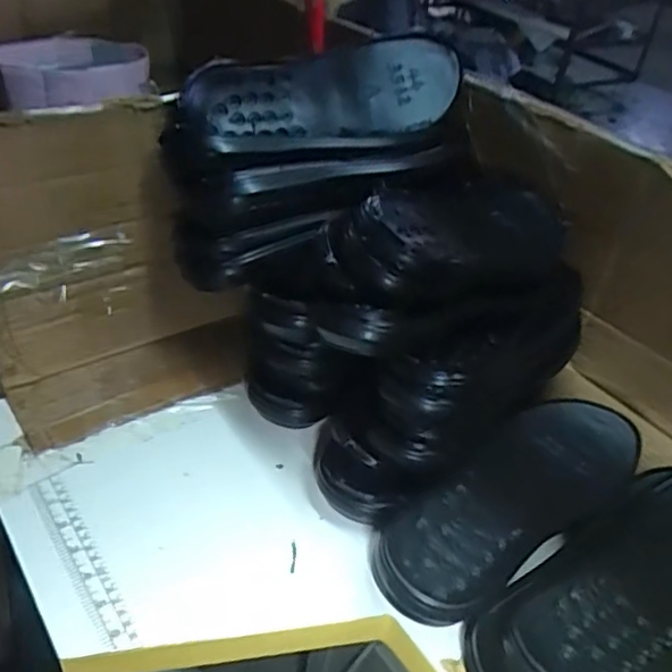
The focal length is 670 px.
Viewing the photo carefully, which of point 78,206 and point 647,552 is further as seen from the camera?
point 78,206

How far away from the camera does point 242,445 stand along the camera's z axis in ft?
1.955

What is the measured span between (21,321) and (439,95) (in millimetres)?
463

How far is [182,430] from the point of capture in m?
0.606

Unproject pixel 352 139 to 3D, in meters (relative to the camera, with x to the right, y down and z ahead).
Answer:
(0.015, -0.181, 0.612)

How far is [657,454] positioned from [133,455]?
488 mm

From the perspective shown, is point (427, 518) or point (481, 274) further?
point (481, 274)

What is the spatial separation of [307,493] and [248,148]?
12.39 inches

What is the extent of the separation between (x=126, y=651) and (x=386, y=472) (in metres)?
0.224

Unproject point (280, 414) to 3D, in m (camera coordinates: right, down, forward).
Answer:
(-0.050, 0.071, 0.600)

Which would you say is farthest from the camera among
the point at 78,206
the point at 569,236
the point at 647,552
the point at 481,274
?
the point at 569,236

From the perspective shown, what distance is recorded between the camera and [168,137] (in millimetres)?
588

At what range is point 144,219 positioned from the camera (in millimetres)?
669

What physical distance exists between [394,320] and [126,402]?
0.293 m

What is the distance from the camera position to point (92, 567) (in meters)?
0.491

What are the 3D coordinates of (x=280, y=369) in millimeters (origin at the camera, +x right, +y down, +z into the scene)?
(-49, 30, 598)

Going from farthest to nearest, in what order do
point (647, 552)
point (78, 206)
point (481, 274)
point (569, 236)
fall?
point (569, 236), point (78, 206), point (481, 274), point (647, 552)

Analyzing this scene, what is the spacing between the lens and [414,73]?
2.201 ft

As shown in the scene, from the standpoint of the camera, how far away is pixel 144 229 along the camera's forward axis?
66.8cm

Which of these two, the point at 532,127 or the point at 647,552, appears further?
the point at 532,127

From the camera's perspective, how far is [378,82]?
0.657 meters

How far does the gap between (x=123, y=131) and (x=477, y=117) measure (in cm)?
35.0

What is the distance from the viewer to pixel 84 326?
655 millimetres
